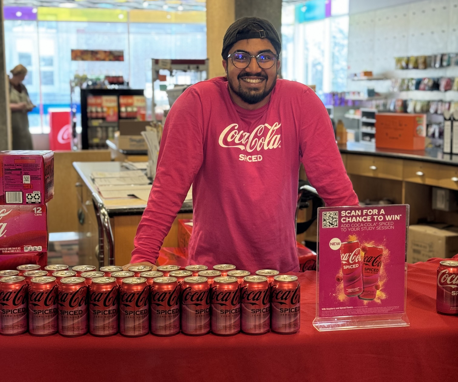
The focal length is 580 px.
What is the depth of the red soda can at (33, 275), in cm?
160.0
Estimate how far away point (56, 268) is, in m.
1.711
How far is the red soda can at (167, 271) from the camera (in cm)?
168.0
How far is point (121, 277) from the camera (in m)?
1.553
